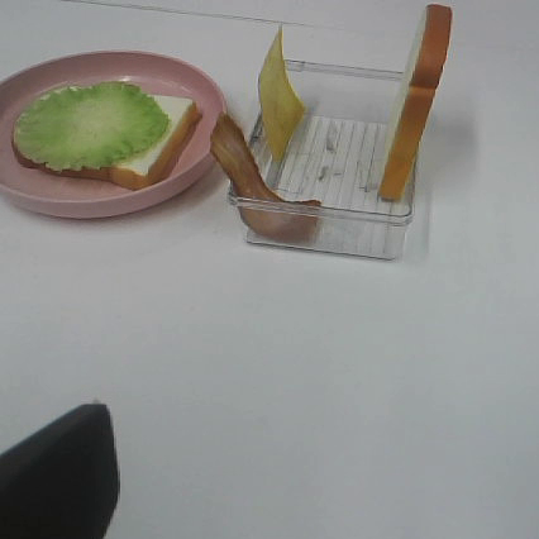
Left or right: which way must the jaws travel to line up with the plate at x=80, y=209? Left.
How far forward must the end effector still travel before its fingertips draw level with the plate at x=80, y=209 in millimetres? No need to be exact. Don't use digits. Three hundred fifty-nine millimetres.
